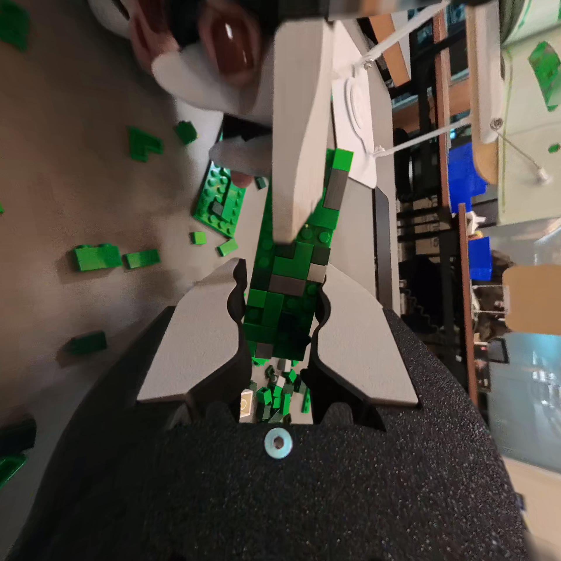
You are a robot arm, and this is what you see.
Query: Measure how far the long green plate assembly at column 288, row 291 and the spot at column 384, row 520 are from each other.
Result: 76 mm.
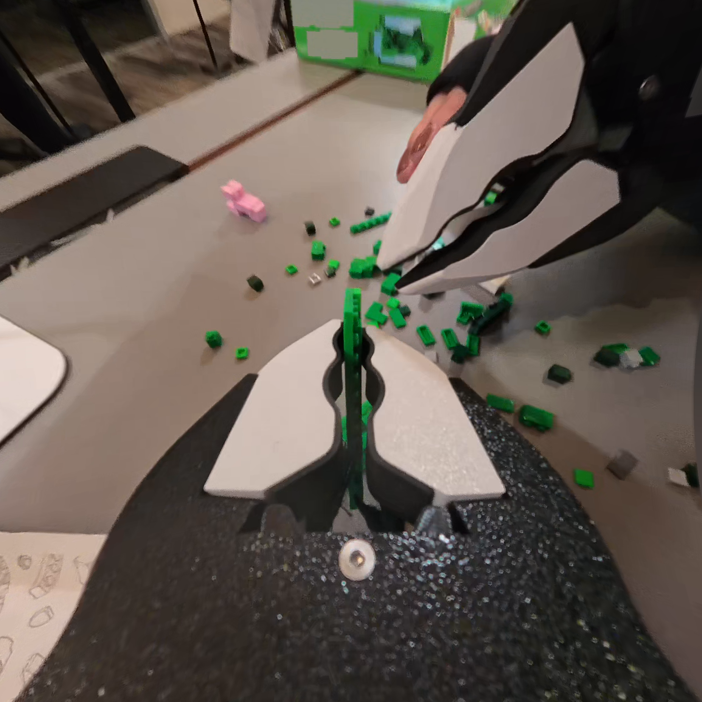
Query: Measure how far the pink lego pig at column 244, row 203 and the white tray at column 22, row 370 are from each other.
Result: 215 mm.
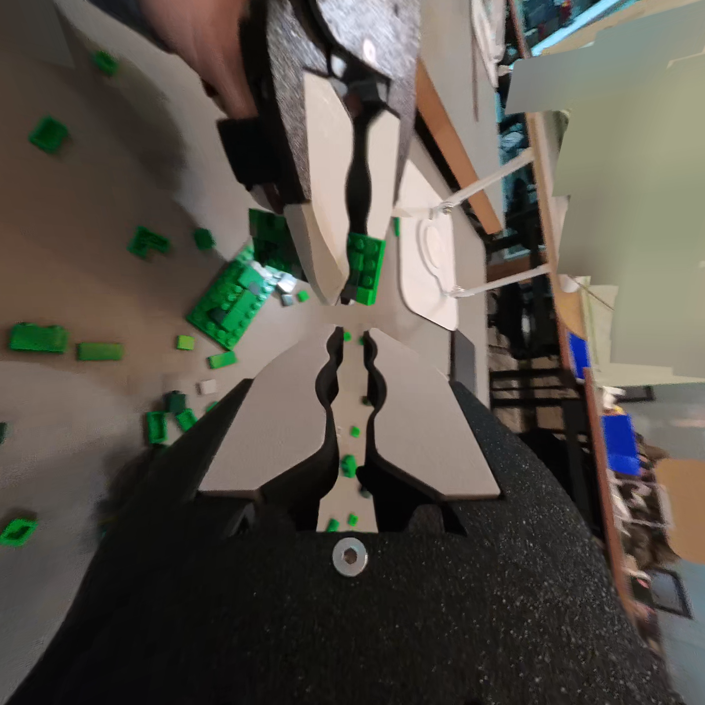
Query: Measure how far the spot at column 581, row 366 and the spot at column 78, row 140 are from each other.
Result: 1898 mm.
